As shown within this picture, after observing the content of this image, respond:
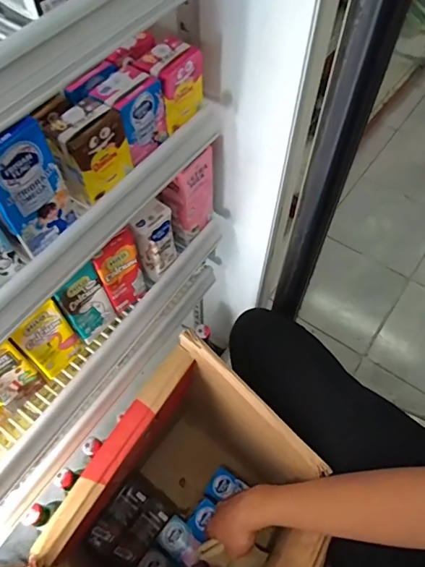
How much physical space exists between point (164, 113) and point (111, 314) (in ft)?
0.781

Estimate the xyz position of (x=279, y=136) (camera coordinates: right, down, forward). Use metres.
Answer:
(0.071, -0.156, 0.464)

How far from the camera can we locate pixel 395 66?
5.758ft

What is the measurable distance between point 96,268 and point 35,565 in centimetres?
29.5

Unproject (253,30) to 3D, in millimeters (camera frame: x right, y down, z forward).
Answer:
(36, -225, 388)

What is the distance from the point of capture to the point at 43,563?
43.0cm

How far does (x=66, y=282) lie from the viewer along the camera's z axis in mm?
421

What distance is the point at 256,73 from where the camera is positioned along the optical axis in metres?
0.421

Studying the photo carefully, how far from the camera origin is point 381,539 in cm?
40.0

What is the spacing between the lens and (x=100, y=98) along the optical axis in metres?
0.355

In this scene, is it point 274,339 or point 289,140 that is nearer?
point 289,140

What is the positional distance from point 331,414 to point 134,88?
433 millimetres

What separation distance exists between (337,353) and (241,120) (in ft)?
2.810

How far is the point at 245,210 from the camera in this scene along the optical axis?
584 mm

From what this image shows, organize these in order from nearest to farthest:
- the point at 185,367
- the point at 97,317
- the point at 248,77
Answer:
the point at 248,77 < the point at 97,317 < the point at 185,367

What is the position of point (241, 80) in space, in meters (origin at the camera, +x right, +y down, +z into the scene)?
(0.029, -0.202, 0.436)

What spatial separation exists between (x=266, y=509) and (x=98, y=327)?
0.283 m

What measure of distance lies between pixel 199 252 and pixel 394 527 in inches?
15.24

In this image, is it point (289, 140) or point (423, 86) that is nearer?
point (289, 140)

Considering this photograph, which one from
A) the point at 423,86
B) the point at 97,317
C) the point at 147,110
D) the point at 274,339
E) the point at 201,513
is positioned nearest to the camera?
the point at 147,110

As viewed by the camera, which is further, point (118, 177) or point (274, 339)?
point (274, 339)

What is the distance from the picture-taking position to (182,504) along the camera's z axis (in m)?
0.819

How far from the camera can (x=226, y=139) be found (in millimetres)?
505
